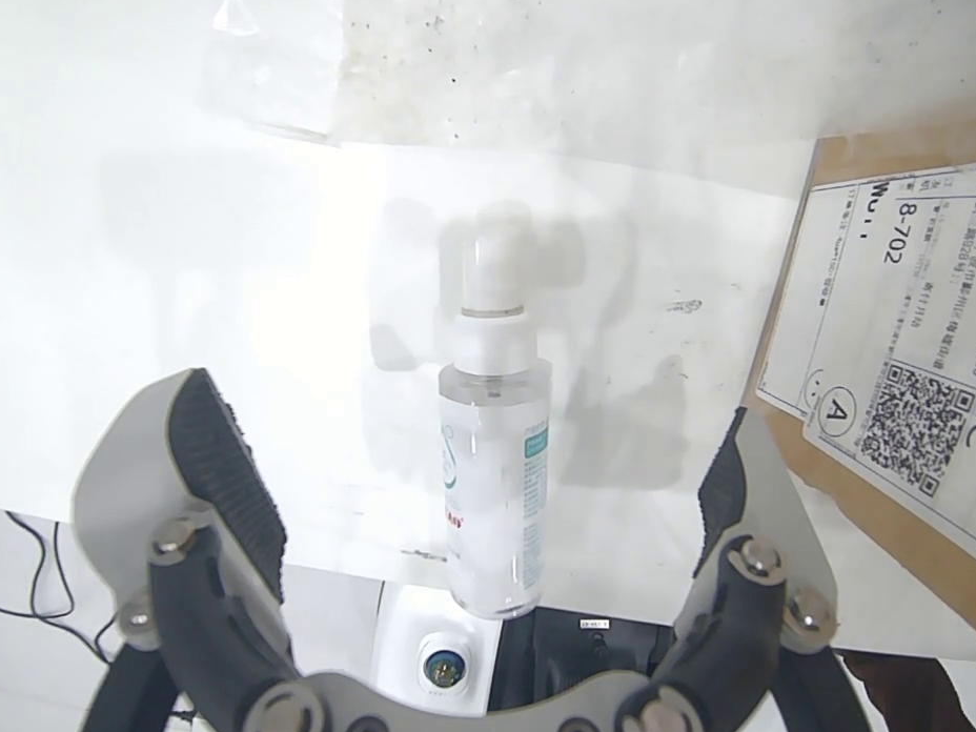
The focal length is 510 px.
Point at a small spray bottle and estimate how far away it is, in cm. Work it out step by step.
Pixel: (497, 384)
Opposite edges: (442, 418), (547, 418)
Size in pixels = 547 − 442 = 105 px
Physical size ≈ 3.6 cm
Depth = focal length × physical size ÷ size in pixels = 510 × 3.6 ÷ 105 = 17.5 cm
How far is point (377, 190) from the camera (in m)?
0.17
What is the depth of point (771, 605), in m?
0.08
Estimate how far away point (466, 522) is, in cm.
18.2
